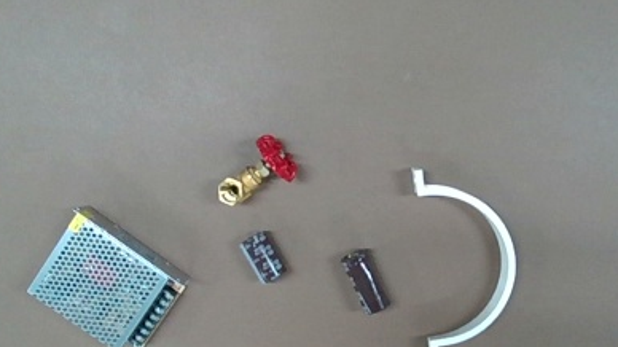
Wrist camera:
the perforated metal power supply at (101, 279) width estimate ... 12.5 cm.
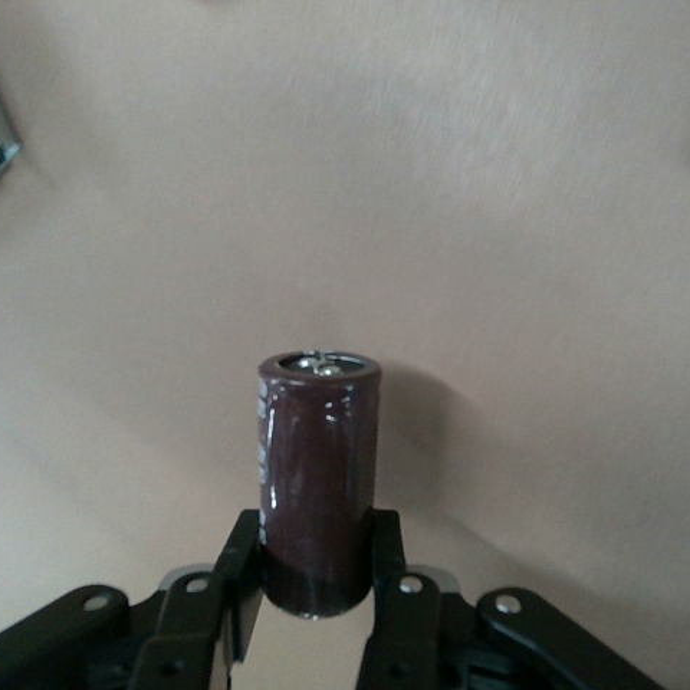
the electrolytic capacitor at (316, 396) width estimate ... 2.7 cm.
